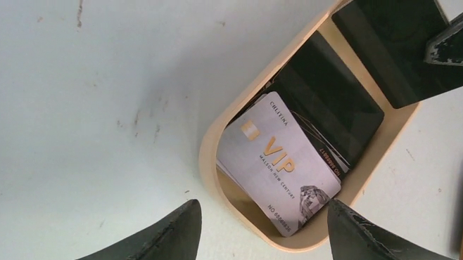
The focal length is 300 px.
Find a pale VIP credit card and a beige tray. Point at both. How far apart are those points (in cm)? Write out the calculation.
Pale VIP credit card: pixel (270, 161), depth ≈ 19.7 cm
Beige tray: pixel (309, 238), depth ≈ 20.0 cm
Gap in the image plane ≈ 5.7 cm
Depth gap = 20.0 - 19.7 = 0.3 cm
Total distance = sqrt(gap in the image plane^2 + depth gap^2) = sqrt(5.7^2 + 0.3^2) = 5.7 cm
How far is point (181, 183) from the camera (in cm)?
19.7
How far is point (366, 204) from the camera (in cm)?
26.7
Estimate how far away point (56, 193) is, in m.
0.168
